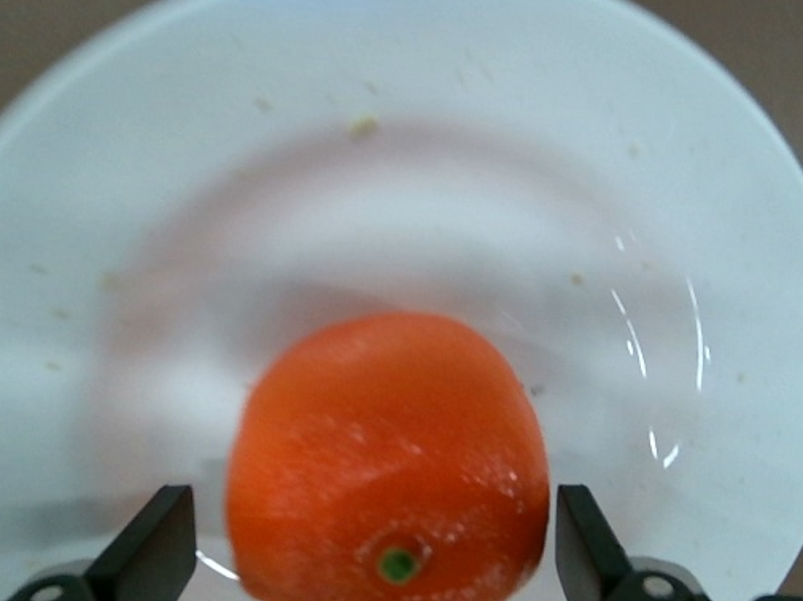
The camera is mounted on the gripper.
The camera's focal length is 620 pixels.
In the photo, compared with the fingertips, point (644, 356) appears higher.
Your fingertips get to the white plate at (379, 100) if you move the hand 0.1 in right, 4.0 in up and 0.5 in back.
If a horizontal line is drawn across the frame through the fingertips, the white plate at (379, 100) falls above it.
